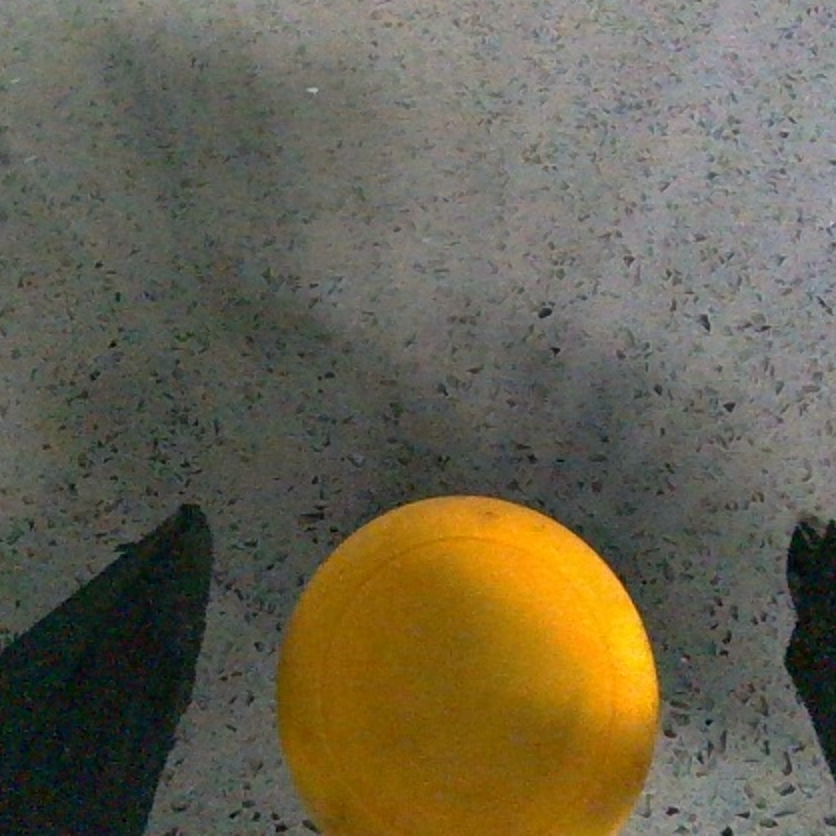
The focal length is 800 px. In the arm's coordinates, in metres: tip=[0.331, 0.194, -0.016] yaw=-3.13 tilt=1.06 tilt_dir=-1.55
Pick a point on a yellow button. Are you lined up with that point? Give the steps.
Yellow button: at (469, 667)
Where the gripper would land, going straight down: (491, 535)
Error right in the picture ≈ -0.004 m
Error up in the picture ≈ -0.020 m
Picture right, in the arm's axes = (cos(yaw), sin(yaw)) = (cos(-3.13), sin(-3.13)) = (-1.000, -0.012)
Picture up, in the arm's axes = (-sin(yaw), cos(yaw)) = (0.012, -1.000)
Move = error right * picture right + error up * picture up = -0.004 * (-1.000, -0.012) + (-0.020) * (0.012, -1.000) = (0.004, 0.020) m
Goal = tip + move = (0.331, 0.194) + (0.004, 0.020) = (0.335, 0.214) m
Length of the move = sqrt(0.004^2 + 0.020^2) = 0.02040 m
Lined up (within 0.02 m)? 0.02040 >= 0.02, so no
